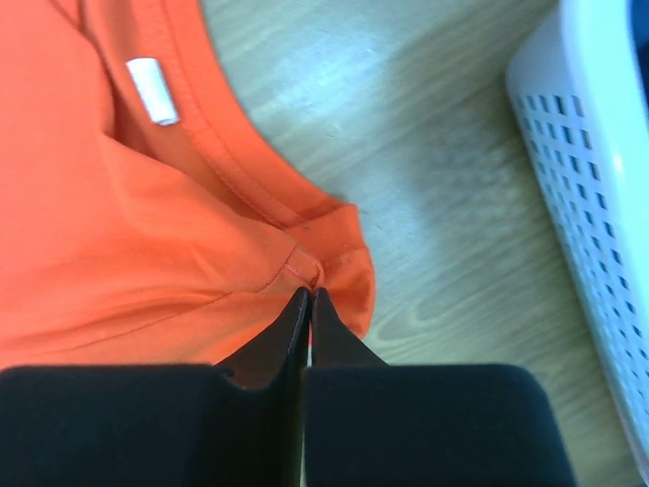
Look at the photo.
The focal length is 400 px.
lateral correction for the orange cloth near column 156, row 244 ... left
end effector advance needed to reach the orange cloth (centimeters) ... 3.9
